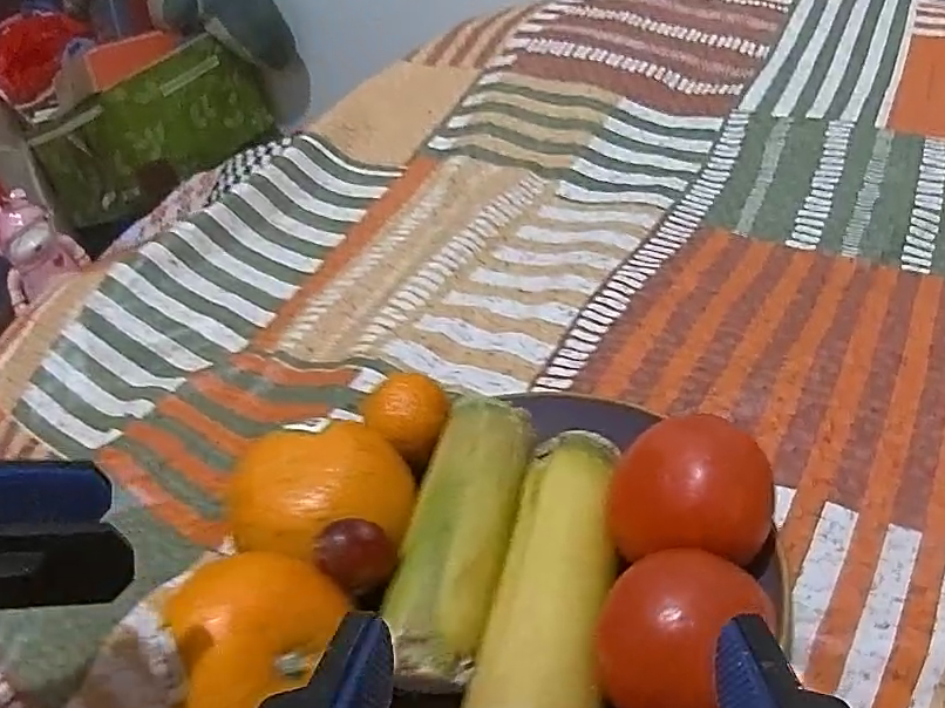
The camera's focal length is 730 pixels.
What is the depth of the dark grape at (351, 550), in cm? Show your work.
True span ~ 2.3 cm
Endpoints: (327, 526), (384, 582)
Span in the image = sqrt((384 - 327)**2 + (582 - 526)**2) = 80 px
Distance from the camera = focal length * true span / span in the image = 730 * 2.3 / 80 = 21.0 cm
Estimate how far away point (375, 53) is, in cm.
140.9
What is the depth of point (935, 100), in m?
0.412
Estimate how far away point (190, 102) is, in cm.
131.4
